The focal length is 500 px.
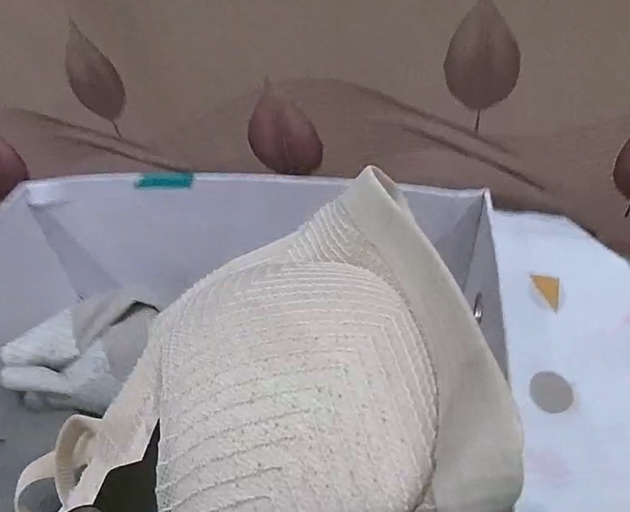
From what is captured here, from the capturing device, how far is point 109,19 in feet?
1.042

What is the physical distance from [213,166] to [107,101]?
10.9cm

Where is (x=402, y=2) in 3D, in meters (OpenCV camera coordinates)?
(0.059, -0.163, 0.288)

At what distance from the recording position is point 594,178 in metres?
0.357

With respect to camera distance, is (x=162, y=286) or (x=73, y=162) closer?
(x=162, y=286)

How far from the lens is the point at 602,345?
305 mm

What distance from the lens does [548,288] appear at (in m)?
0.345

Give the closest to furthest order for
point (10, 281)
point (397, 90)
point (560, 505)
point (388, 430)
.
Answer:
point (388, 430) → point (560, 505) → point (10, 281) → point (397, 90)

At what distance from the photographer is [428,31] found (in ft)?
0.987

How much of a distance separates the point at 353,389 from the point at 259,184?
0.204 meters

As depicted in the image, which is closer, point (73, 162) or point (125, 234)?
point (125, 234)

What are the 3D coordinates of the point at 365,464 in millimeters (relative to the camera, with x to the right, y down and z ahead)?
(9, 33, 74)

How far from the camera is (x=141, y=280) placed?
33.9cm

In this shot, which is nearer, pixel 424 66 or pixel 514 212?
pixel 424 66

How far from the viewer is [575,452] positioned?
251mm

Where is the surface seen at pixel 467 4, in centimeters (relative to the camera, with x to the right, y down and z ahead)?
(10.0, -16.1, 28.0)

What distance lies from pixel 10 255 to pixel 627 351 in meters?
0.429

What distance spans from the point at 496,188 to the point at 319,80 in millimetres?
169

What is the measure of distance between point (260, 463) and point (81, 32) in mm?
368

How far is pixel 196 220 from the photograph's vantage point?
296 millimetres

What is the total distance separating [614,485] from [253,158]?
0.358 m

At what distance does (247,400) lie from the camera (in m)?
0.083

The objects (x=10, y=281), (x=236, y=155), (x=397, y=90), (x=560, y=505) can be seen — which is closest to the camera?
(x=560, y=505)
